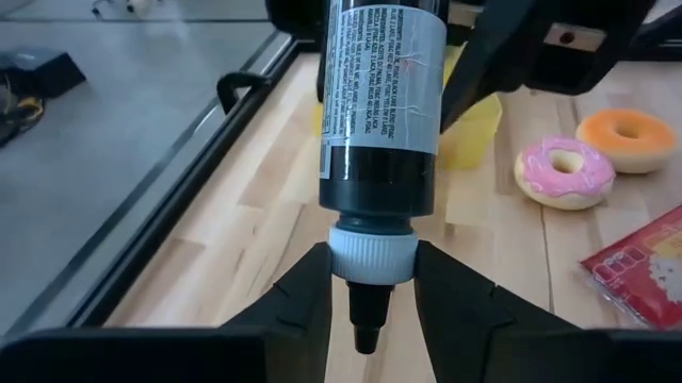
Q: Give the depth of the spot at (433, 196) relative to the camera.
A: 10 cm
Q: Please compare the spot at (354, 287) and the spot at (1, 159) and say which is nearer to the camera.
A: the spot at (354, 287)
Q: Hey, which is nearer the camera, the spot at (372, 17) or the spot at (175, 155)?
A: the spot at (372, 17)
Q: How long would a straight line from the spot at (120, 119) to the spot at (433, 196) be?
A: 262 cm
Q: Where along the depth axis is the spot at (120, 119), counting from the camera?
A: 221 cm
